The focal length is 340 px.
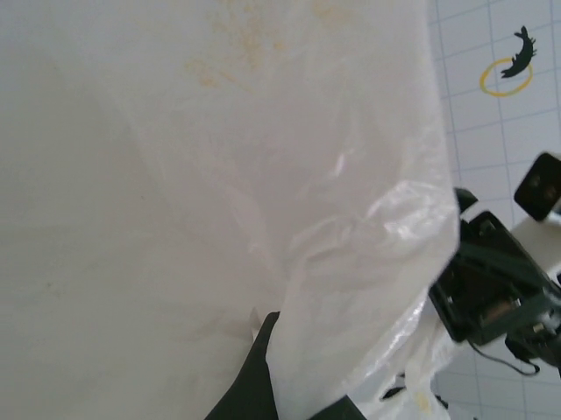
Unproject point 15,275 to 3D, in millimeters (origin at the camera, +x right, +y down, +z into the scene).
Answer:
(-141, 34, 181)

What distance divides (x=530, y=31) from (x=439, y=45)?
0.143 metres

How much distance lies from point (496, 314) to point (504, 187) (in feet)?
1.788

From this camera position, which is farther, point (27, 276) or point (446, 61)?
point (446, 61)

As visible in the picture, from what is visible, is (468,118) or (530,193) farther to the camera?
(468,118)

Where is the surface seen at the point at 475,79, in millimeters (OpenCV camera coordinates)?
(366, -248, 635)

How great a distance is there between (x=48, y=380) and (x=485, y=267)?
255mm

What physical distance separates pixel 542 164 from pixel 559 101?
47.8 centimetres

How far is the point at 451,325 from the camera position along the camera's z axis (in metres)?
0.217

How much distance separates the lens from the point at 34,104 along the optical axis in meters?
0.196

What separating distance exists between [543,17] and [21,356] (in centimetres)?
81.4

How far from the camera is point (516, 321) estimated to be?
206mm

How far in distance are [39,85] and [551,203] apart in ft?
1.097

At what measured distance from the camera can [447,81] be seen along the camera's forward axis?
65.6 centimetres

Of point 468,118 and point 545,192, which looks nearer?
point 545,192

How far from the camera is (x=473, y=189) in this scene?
0.670 meters

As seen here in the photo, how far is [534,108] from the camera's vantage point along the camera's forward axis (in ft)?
1.987

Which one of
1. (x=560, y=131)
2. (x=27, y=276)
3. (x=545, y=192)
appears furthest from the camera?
(x=560, y=131)

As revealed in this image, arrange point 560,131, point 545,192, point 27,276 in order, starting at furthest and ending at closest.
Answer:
point 560,131
point 545,192
point 27,276

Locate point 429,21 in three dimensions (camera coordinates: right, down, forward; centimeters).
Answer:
(28.7, -36.5, 65.1)

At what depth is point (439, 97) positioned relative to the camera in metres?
0.663

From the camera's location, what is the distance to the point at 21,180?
0.614 feet

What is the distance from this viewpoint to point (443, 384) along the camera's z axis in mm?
769
